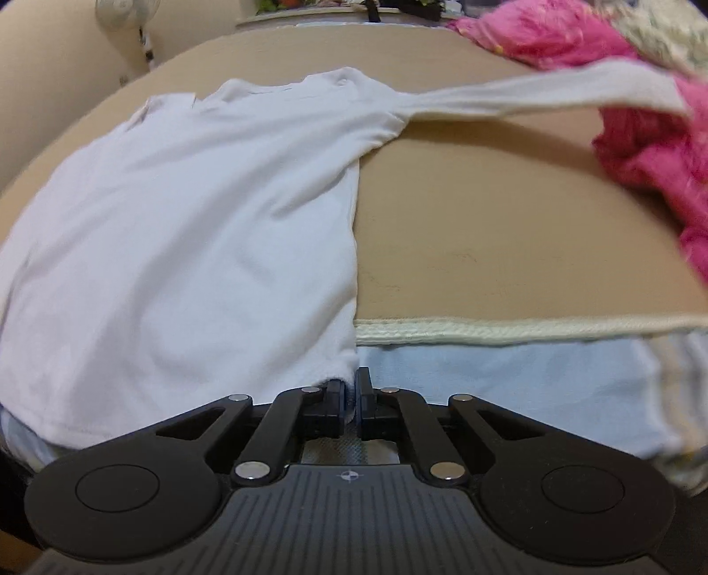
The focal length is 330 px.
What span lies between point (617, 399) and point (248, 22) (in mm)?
2513

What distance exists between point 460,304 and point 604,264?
168 mm

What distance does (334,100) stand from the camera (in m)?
0.406

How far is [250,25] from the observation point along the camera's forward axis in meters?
1.579

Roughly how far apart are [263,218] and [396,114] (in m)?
0.227

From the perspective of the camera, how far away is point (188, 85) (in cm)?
58.4

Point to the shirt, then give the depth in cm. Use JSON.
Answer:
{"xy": [199, 243], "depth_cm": 24.1}

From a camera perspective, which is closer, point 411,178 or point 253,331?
point 253,331

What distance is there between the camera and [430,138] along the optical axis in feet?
1.191

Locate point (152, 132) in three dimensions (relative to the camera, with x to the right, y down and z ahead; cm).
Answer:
(-29.8, -24.6, 38.3)

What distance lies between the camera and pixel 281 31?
1071mm

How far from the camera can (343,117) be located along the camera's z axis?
368 millimetres

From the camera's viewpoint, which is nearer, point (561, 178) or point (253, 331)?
point (253, 331)

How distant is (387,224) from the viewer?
267mm

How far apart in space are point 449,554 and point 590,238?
0.335m

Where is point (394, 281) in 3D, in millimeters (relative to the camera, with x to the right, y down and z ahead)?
(29, -11, 231)

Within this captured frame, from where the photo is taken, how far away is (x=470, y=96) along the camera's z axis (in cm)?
33.8

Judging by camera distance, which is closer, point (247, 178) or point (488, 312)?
point (488, 312)

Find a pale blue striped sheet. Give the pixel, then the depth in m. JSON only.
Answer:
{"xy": [509, 385], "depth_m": 0.183}
